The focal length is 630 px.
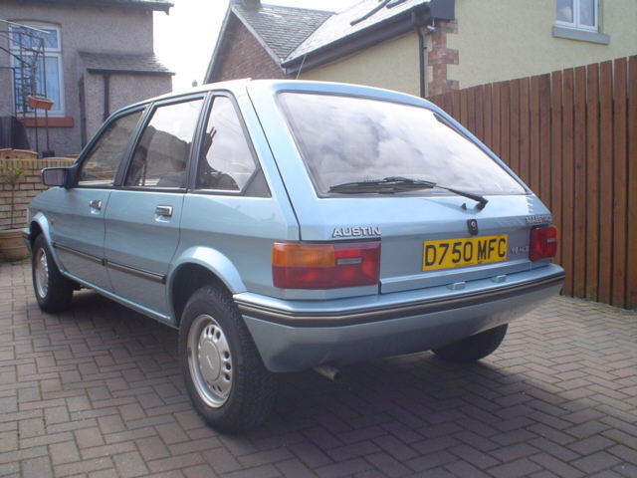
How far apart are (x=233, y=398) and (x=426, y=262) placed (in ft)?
3.68

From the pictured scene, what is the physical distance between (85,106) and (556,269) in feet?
42.9

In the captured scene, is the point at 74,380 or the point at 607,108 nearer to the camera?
the point at 74,380

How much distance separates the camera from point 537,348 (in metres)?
4.68

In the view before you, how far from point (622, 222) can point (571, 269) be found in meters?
0.73

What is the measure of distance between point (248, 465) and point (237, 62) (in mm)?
16614

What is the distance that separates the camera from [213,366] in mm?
3195

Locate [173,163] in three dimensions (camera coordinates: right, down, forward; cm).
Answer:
(-85, -44, 371)

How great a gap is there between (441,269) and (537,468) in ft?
3.26

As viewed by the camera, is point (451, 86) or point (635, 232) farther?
point (451, 86)

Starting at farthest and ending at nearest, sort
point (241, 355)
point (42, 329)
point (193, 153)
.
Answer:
1. point (42, 329)
2. point (193, 153)
3. point (241, 355)

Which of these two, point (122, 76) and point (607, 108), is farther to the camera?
point (122, 76)

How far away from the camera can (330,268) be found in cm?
264

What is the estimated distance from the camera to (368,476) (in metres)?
2.79

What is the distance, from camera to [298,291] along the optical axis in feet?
8.74

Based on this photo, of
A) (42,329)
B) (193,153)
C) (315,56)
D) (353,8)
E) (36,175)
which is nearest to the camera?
(193,153)

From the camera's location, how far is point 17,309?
19.5 feet

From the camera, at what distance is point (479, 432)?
3.25m

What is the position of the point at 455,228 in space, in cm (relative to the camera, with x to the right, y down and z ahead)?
(66, -5, 306)

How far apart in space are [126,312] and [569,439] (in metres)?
4.01

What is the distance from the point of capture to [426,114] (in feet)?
12.7

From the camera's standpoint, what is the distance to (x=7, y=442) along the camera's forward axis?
3.11 m

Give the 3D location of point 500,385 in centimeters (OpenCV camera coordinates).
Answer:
(112, 91, 391)
